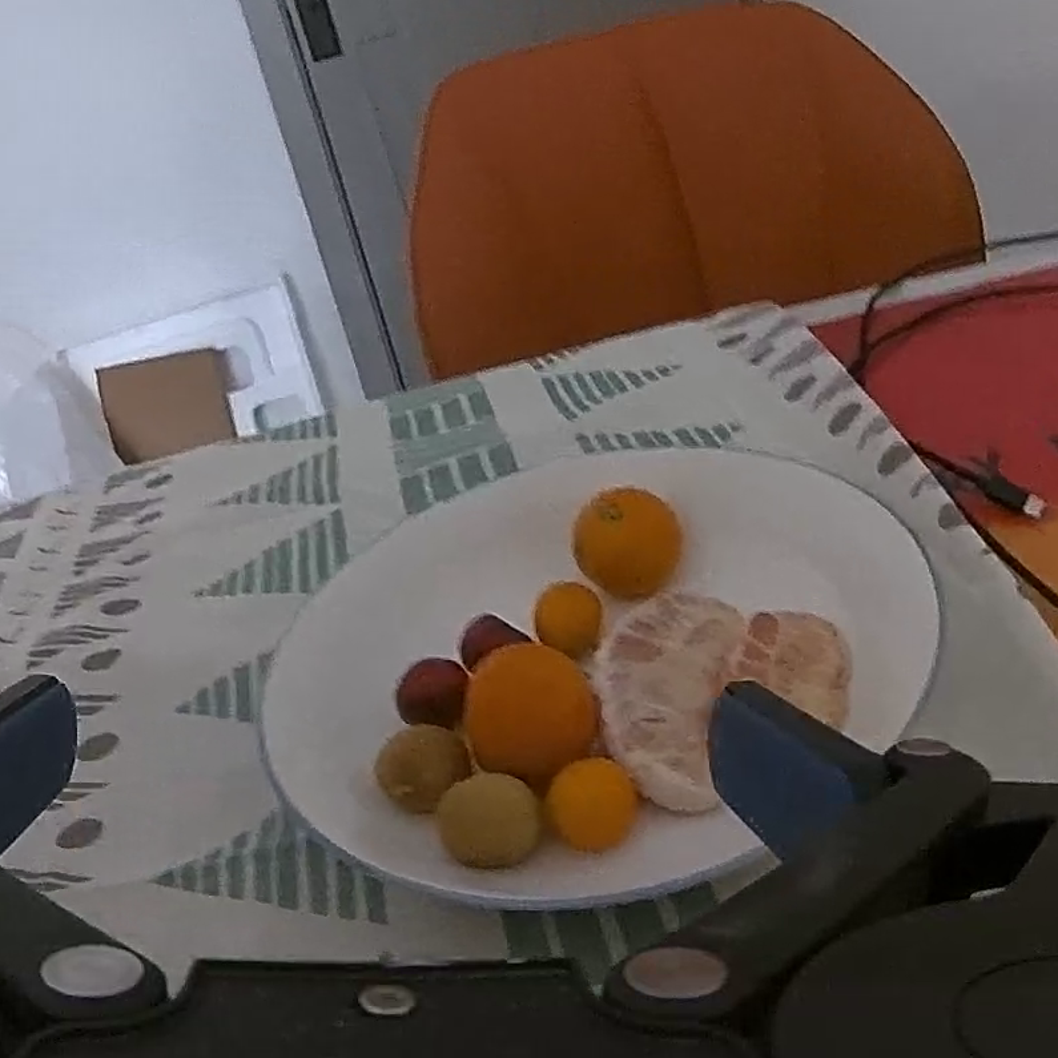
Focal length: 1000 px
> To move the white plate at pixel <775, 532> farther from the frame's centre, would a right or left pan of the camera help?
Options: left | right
left
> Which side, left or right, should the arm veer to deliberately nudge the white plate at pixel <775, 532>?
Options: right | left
right
